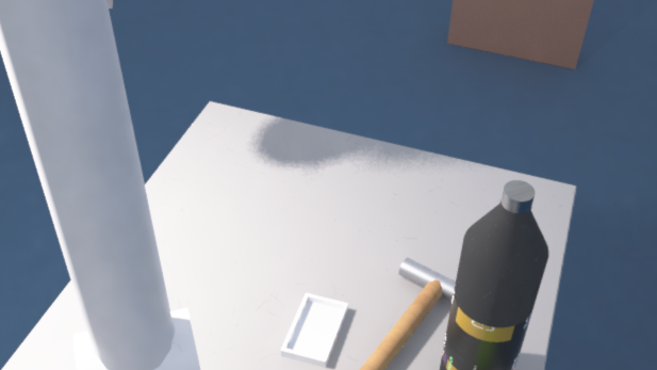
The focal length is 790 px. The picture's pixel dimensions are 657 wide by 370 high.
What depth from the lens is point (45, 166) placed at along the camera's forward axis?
60.4 cm

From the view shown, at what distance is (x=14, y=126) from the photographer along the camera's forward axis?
2.426 m

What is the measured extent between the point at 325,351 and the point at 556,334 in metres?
1.053

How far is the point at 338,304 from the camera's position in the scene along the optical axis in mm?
1025

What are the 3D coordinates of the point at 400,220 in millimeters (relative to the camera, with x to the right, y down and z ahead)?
(107, 52, 1156)

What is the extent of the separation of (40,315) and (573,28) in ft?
6.042

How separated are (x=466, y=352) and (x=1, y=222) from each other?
63.85 inches

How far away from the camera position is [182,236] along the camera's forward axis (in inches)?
44.46

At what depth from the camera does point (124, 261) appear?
0.663 m

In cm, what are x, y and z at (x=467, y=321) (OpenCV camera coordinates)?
(14.9, 14.6, 83.5)

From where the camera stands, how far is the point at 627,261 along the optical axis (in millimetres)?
2039

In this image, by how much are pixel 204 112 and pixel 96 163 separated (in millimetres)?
748

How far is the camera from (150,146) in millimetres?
2364

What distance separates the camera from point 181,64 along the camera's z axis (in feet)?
8.793
